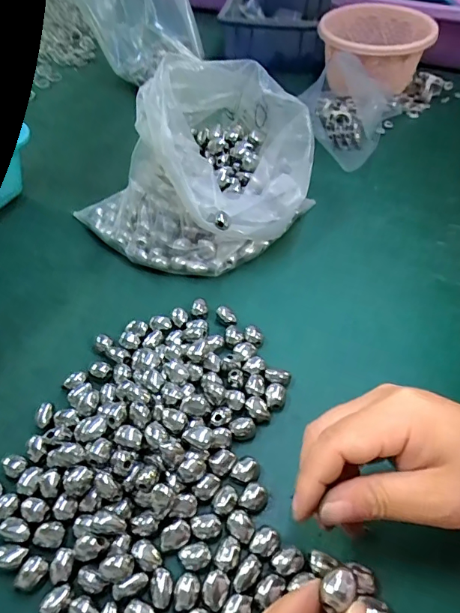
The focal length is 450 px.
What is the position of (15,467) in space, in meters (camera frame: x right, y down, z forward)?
(-0.142, 0.107, 0.296)

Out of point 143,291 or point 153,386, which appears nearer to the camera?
point 153,386

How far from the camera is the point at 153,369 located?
1.092ft

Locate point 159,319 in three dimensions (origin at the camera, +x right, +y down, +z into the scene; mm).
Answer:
(-59, 11, 378)

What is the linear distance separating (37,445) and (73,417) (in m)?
0.029

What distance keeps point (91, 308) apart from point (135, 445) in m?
0.148

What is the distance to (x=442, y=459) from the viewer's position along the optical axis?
0.678 ft

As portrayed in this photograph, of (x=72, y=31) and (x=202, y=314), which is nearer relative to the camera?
(x=202, y=314)

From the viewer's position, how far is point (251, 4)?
0.832 metres

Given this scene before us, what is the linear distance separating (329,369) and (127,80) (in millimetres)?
534

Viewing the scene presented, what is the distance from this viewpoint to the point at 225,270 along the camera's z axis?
1.377 ft

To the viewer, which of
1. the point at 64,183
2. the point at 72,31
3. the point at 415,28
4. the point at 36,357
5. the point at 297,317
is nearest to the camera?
the point at 36,357

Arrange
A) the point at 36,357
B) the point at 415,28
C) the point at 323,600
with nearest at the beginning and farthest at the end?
the point at 323,600, the point at 36,357, the point at 415,28

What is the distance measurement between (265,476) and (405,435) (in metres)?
0.121

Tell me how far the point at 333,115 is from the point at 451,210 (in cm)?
20.6

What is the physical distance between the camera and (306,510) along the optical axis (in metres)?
0.215

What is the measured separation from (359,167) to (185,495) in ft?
1.352

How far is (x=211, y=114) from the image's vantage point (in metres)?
0.471

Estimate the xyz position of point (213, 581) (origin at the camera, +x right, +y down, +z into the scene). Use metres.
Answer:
(-0.010, 0.157, 0.254)

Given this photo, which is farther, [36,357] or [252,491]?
[36,357]

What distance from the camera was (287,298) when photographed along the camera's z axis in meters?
0.405

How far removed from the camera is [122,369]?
0.345m

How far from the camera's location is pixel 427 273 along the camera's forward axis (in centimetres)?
42.2
